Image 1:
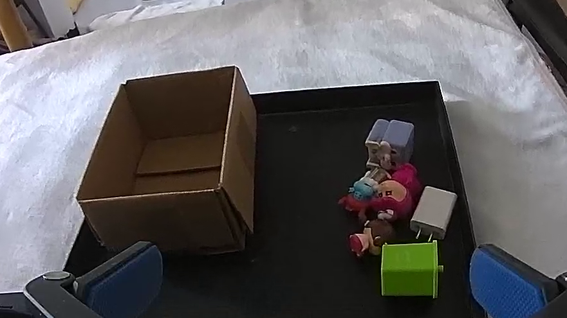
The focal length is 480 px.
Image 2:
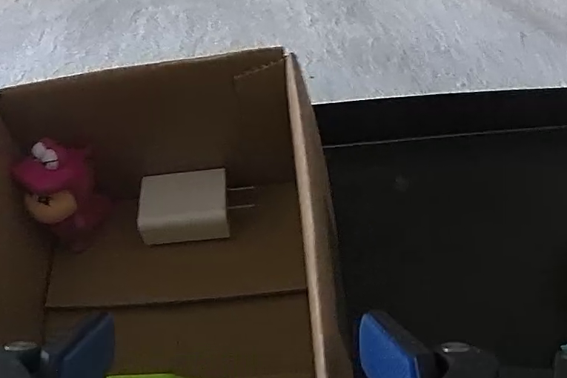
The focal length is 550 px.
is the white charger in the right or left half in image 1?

right

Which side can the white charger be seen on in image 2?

left

